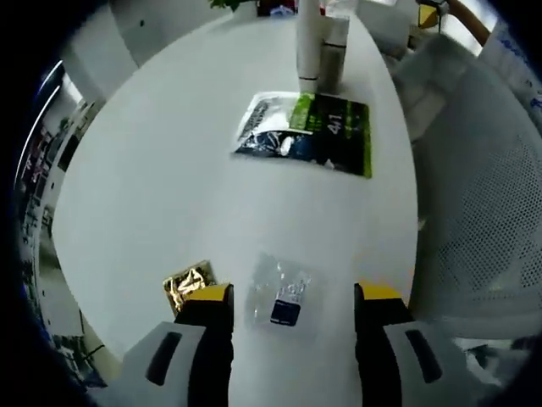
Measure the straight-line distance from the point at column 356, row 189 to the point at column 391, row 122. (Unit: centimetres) 12.7 centimetres.
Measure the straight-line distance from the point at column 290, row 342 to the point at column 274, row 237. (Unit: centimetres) 9.6 centimetres.
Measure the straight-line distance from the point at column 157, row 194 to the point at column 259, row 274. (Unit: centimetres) 16.0 centimetres.
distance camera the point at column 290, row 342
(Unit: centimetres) 12.4 centimetres.
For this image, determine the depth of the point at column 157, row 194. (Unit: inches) 7.0 inches.
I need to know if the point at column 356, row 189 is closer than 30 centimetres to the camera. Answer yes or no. Yes.
